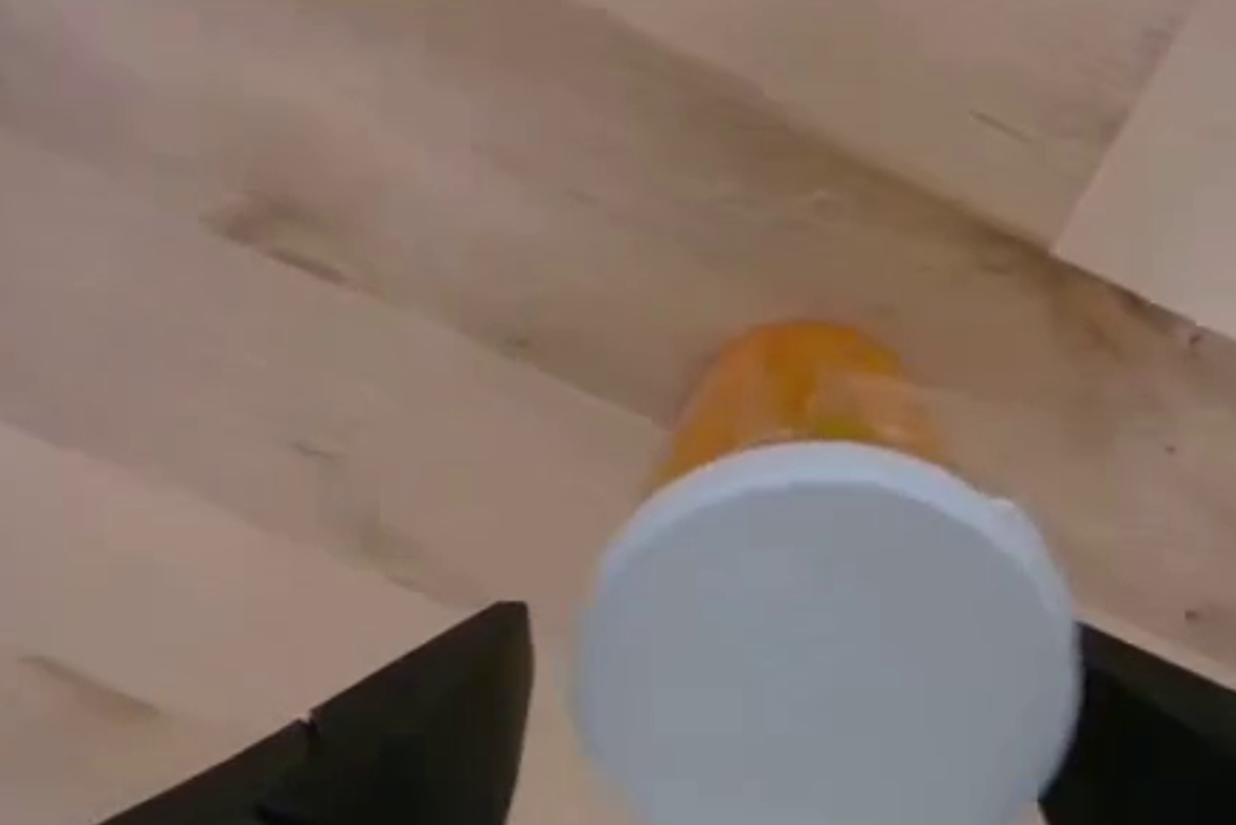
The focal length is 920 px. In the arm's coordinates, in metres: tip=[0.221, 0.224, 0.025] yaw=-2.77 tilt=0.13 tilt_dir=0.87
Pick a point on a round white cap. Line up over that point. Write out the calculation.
Round white cap: pixel (826, 687)
Spot straight below the gripper: (780, 635)
Error right in the image ≈ 0.004 m
Error up in the image ≈ 0.012 m (as if seen from straight overhead; perspective puts the point's pixel below the landing spot)
Image right, in the arm's axes = (cos(yaw), sin(yaw)) = (cos(-2.77), sin(-2.77)) = (-0.932, -0.363)
Image up, in the arm's axes = (-sin(yaw), cos(yaw)) = (0.363, -0.932)
Move = error right · image right + error up · image up = 0.004 · (-0.932, -0.363) + 0.012 · (0.363, -0.932) = (0.001, -0.013) m
Target = tip + move = (0.221, 0.224) + (0.001, -0.013) = (0.222, 0.211) m
Distance to move = √(0.001² + (-0.013)²) = 0.013 m
Already lined up (within 0.02 m)? 0.013 < 0.02, so yes
